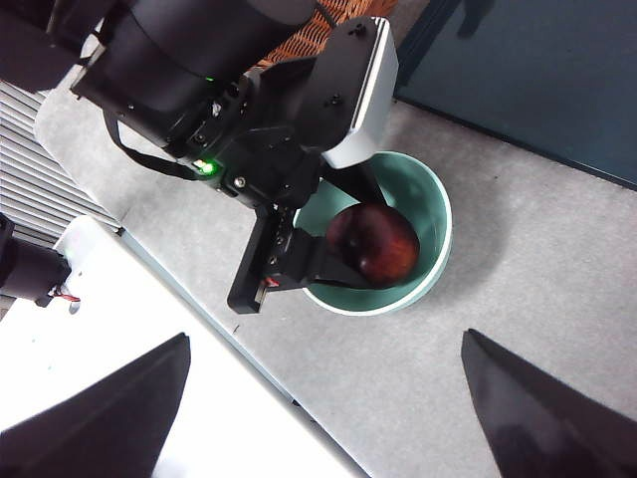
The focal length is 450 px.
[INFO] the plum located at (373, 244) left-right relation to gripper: right
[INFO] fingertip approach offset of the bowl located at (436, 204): 187mm
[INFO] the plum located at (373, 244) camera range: 296mm
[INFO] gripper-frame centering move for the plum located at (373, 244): right: 31mm, down: 39mm
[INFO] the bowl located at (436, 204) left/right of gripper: right
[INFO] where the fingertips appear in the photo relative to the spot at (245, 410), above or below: above
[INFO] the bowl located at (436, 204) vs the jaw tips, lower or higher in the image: higher
